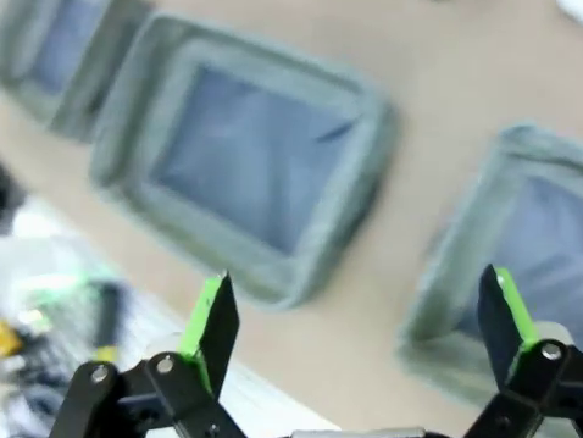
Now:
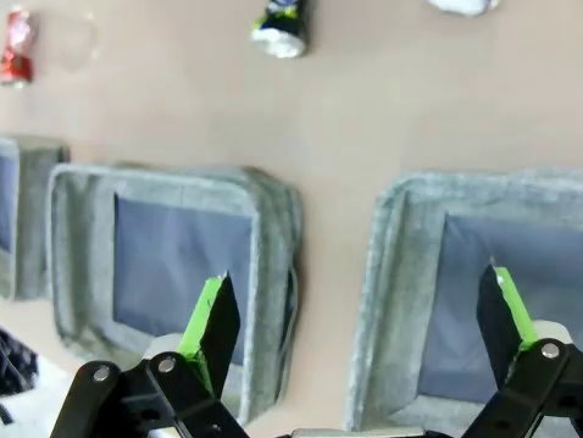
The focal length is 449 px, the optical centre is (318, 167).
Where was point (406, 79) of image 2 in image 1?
[526, 53]
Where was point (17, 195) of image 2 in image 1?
[97, 27]
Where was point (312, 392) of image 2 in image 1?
[344, 305]
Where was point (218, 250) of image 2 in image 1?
[299, 142]
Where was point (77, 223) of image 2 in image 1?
[152, 74]
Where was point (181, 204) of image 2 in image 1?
[274, 88]
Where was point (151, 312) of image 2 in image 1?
[197, 184]
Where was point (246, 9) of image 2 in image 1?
out of view
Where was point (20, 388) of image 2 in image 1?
out of view
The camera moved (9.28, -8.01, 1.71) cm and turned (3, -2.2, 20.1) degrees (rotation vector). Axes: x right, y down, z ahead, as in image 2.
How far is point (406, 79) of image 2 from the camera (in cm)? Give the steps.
Same point in image 1: (526, 53)
Lens distortion: too large to triangulate
Depth ~ 37.3 cm
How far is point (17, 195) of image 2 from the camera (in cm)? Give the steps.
Same point in image 1: (97, 27)
Lens distortion: too large to triangulate
Depth ~ 47.4 cm
